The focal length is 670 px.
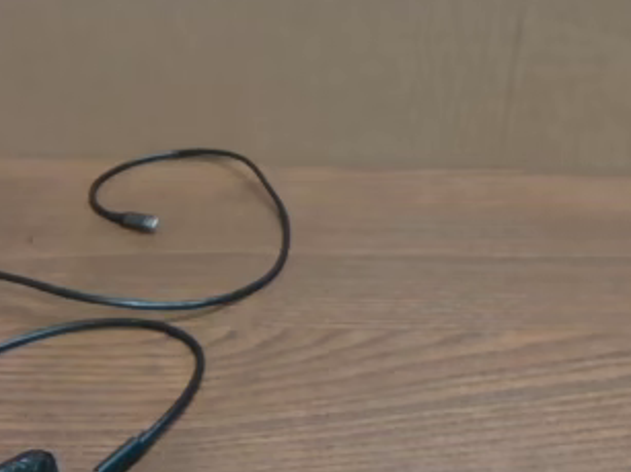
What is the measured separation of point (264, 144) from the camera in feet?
2.041

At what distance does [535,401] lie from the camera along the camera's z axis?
0.345 metres

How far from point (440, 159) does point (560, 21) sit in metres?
0.159

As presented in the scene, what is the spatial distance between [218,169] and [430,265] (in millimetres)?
234

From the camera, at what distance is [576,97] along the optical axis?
0.591 meters

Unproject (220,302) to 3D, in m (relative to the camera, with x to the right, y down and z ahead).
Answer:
(-0.058, 0.042, 0.427)

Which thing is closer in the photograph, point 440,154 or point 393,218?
point 393,218

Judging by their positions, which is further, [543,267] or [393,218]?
[393,218]

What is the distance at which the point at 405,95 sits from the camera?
23.44 inches

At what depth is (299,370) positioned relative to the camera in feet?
1.215

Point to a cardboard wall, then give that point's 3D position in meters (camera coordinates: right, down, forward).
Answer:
[562, 11], at (0.211, -0.193, 0.556)

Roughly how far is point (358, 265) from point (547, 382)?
15.9 cm

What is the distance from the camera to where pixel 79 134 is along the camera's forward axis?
622 millimetres

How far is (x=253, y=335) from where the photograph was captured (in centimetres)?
39.8

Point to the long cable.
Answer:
(286,237)

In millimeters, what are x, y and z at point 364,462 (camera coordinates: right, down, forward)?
(24, 107, 310)

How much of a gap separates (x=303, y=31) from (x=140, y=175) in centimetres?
18.5

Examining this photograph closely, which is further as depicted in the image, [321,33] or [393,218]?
[321,33]

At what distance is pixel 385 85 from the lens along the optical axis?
0.592 metres
